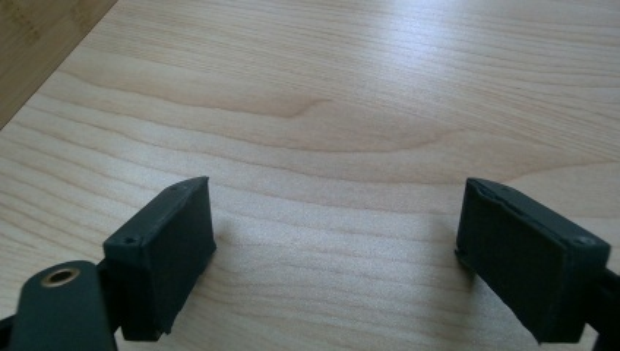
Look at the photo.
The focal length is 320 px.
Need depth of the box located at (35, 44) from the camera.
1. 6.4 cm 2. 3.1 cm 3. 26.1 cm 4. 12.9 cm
4.
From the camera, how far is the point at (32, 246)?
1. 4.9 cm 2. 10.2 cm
2.
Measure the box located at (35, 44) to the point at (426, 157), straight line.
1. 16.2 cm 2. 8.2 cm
1.
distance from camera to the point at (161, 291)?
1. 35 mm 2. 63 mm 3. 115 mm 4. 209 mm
2.
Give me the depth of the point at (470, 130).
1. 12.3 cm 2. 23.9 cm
1.
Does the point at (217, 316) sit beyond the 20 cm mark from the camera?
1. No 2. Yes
1.
